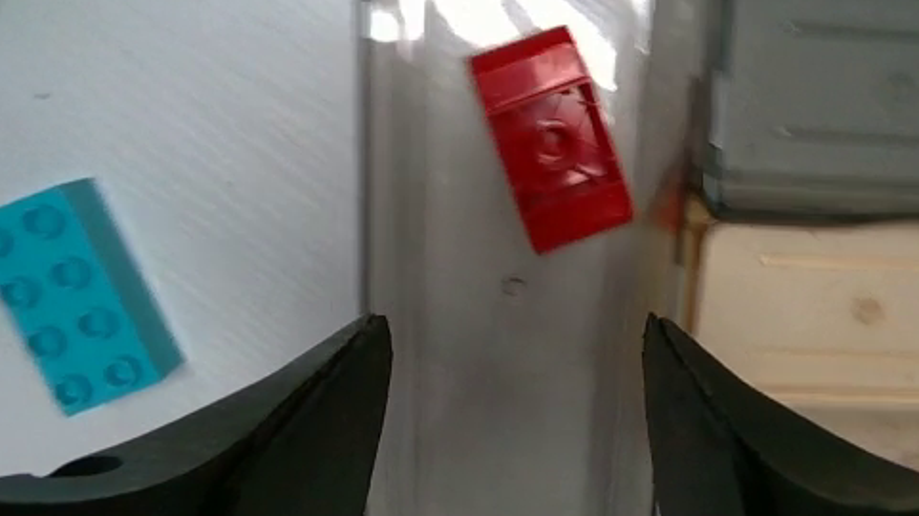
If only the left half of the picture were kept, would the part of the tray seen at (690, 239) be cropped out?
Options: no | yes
yes
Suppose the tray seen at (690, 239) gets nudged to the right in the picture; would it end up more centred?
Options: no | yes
no
